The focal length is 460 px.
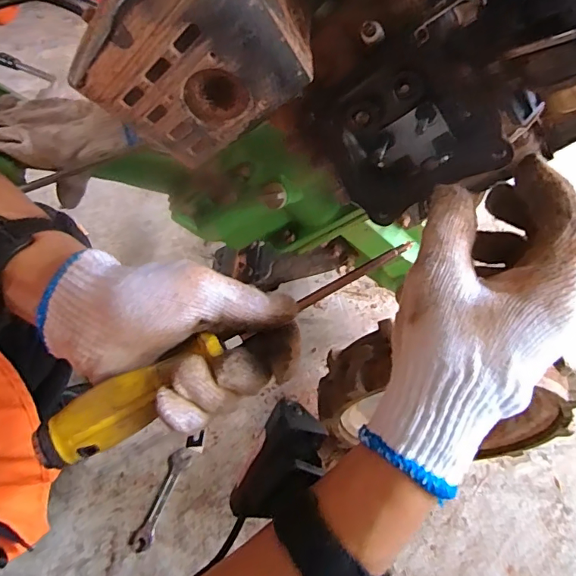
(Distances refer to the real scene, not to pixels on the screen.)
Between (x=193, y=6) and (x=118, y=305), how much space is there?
0.533 ft

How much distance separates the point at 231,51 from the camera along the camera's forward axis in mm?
208

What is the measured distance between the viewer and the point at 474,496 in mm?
764

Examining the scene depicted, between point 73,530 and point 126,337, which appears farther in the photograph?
point 73,530

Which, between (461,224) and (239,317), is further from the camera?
(239,317)

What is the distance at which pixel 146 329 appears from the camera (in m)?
0.27

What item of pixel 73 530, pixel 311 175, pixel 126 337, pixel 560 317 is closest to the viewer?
pixel 560 317

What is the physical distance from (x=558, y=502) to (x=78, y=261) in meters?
0.82

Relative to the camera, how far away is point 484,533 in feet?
2.41

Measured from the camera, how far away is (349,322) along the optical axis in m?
0.92

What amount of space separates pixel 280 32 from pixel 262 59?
14mm

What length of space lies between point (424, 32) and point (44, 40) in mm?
1583

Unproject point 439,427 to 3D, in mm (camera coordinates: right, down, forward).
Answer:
(71, 64, 221)

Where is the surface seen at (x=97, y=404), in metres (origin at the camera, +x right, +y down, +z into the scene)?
(-0.110, 0.066, 0.267)

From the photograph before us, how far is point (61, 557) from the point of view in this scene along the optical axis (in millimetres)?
682

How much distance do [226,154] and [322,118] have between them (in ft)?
0.73

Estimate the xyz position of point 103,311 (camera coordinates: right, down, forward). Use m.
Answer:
(-0.110, 0.013, 0.270)

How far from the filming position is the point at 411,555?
717mm

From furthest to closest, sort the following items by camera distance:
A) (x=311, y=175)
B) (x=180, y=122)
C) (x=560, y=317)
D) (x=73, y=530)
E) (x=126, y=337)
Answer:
(x=73, y=530) > (x=311, y=175) > (x=126, y=337) > (x=180, y=122) > (x=560, y=317)

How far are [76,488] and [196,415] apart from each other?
1.926ft

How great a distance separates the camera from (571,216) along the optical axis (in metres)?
0.23

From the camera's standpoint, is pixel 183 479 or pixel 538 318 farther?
pixel 183 479

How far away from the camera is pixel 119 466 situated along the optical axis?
754 mm
